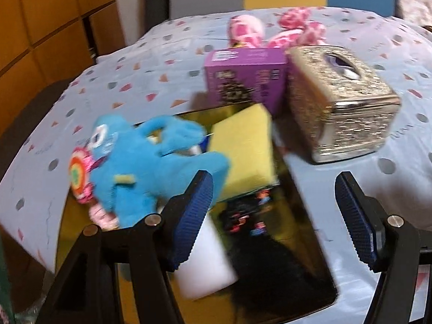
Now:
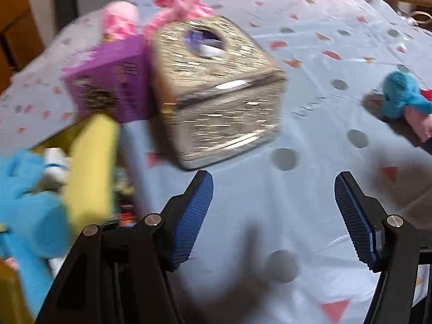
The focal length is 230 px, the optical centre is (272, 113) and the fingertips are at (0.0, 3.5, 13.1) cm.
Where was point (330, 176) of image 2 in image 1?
[416, 183]
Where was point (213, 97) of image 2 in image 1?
[358, 107]
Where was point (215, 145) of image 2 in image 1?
[344, 145]
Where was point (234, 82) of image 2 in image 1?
[371, 99]
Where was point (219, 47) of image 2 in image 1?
[354, 72]
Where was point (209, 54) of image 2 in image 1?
[349, 76]
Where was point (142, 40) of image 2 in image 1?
[283, 54]
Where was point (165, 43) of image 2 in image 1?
[311, 61]
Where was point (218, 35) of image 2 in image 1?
[348, 63]
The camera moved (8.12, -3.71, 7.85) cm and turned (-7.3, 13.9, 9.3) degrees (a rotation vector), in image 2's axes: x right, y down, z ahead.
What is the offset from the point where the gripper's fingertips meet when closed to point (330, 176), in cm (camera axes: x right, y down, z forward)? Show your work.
Match in image 1: (416, 183)
Lens distortion: too large to triangulate
Estimated depth ≈ 24.4 cm
Right of the camera ≈ 6.4 cm
Down from the camera ≈ 6.9 cm
Offset = (right, down, depth) - fingertips = (6.4, 6.9, 24.4) - (0.0, 3.5, 13.1) = (6.4, 3.4, 11.3) cm
Between the fingers? no
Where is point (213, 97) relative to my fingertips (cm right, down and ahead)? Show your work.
Match in image 1: (358, 107)
Lens distortion: too large to triangulate
Estimated depth ≈ 18.7 cm
Right of the camera = (x - centre x) × depth / focal length = (213 - 272) × 18.7 / 230 = -4.8 cm
Down from the camera = (y - centre y) × depth / focal length = (97 - 113) × 18.7 / 230 = -1.3 cm
Offset = (right, down, depth) - fingertips = (-4.8, -1.3, 18.7) - (0.0, 3.5, 13.1) = (-4.8, -4.8, 5.6) cm
Between the fingers? no
